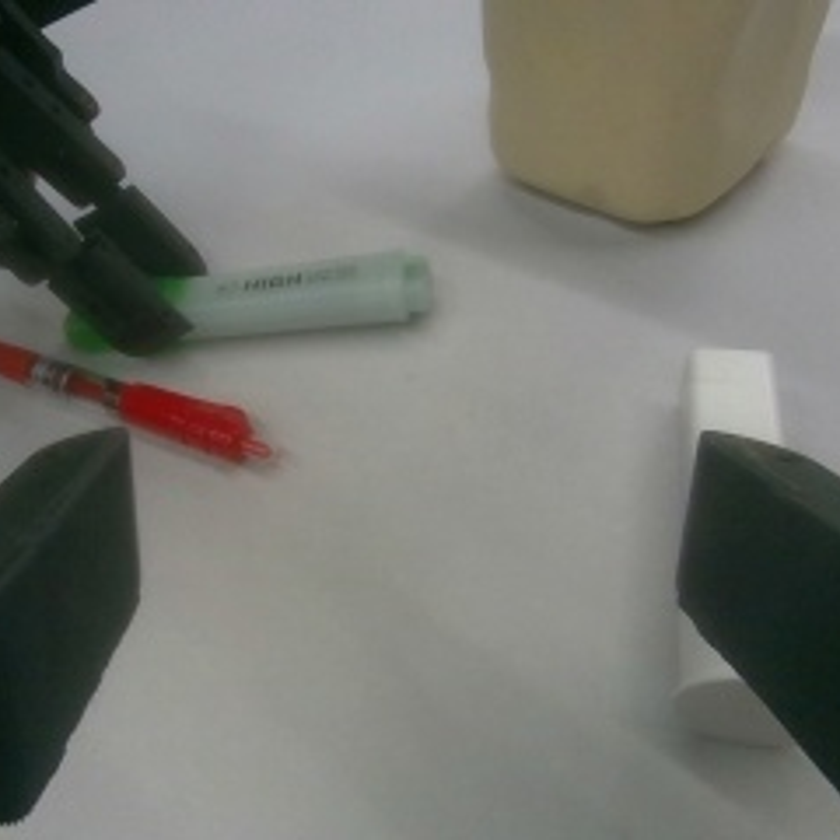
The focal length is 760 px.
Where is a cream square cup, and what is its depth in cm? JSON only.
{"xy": [642, 106], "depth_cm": 21.5}
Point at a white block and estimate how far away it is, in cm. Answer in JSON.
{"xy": [726, 397], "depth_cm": 17.4}
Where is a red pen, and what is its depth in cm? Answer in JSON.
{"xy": [106, 397], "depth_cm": 23.1}
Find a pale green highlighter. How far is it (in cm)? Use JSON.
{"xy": [299, 295], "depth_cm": 23.7}
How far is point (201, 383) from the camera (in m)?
0.24
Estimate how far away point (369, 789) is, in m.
0.15
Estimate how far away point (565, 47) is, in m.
0.22
